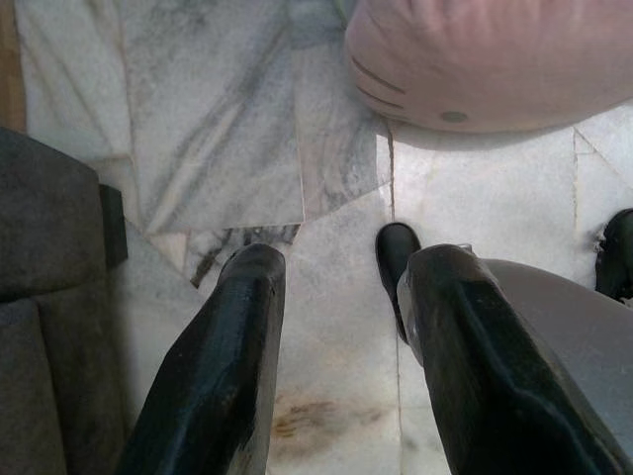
The scene depth at pixel (103, 330) is 23.5 inches.
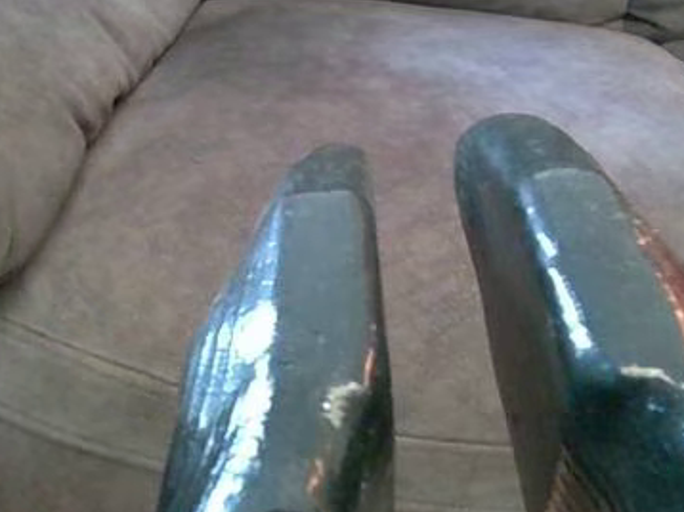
The scene depth at pixel (551, 75) is 22.4 inches.
